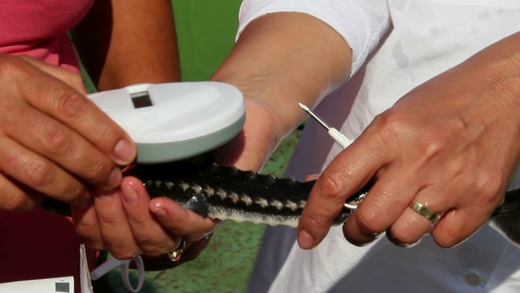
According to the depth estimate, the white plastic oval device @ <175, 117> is 897 mm from the camera.
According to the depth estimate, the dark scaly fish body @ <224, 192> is 947 mm from the camera.
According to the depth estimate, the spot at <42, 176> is 887 mm from the camera.
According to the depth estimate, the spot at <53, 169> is 891 mm from the camera.
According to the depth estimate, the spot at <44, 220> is 1100 mm from the camera.
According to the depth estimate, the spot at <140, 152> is 899 mm from the camera.
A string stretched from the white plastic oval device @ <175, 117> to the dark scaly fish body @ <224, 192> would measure 79 mm.
